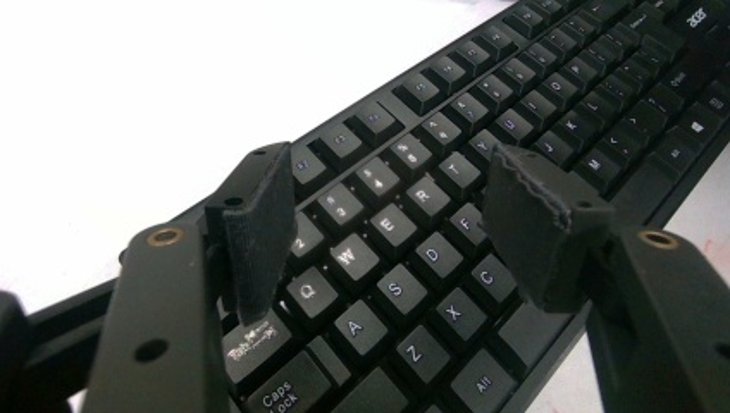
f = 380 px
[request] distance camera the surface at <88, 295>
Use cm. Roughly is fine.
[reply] Somewhere near 7 cm.
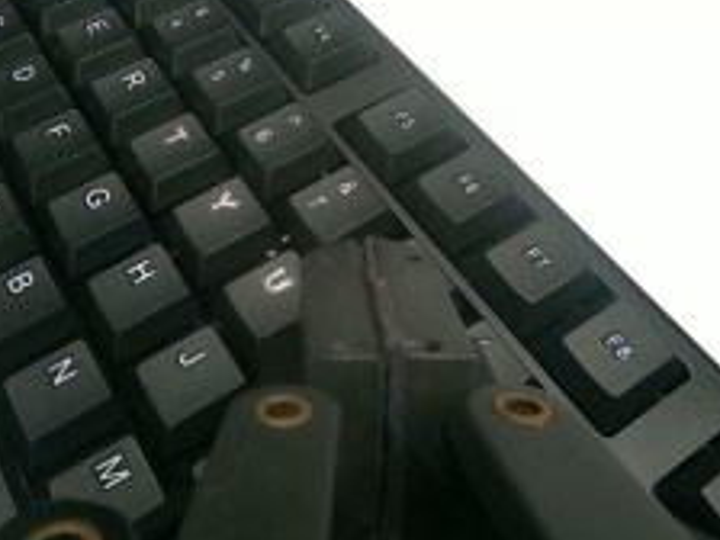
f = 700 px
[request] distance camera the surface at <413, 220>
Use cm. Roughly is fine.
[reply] Somewhere near 13 cm.
